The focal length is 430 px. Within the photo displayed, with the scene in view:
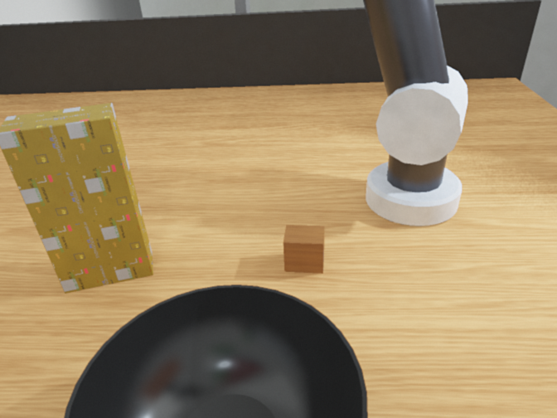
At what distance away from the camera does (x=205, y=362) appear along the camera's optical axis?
353mm

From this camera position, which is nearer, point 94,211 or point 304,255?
point 94,211

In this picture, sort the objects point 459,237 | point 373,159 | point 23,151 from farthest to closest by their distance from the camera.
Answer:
point 373,159, point 459,237, point 23,151

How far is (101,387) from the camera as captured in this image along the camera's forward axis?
0.299m

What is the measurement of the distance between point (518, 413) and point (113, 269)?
38.4 cm

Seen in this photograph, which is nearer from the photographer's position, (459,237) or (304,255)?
(304,255)

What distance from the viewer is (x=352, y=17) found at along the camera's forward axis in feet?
2.952

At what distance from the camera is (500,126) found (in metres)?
0.747

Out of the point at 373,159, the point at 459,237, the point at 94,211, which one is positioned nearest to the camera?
the point at 94,211

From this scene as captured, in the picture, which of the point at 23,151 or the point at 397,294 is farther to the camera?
the point at 397,294

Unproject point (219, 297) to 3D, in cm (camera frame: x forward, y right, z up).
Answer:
(35.3, -4.9, -7.2)

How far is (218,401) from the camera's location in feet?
1.107

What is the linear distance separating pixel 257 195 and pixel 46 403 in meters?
0.344

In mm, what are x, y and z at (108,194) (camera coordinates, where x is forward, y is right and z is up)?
(405, -160, 14)

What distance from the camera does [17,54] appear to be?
974 millimetres

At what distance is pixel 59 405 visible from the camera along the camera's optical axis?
34.5cm

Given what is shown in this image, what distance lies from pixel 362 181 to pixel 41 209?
40.5cm

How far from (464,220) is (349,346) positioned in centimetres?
30.2

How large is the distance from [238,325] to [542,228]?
379mm

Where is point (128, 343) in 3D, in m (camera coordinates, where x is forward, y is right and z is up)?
(0.323, -0.113, -0.101)

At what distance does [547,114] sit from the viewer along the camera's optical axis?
781 mm

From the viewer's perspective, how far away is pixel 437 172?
1.668 ft
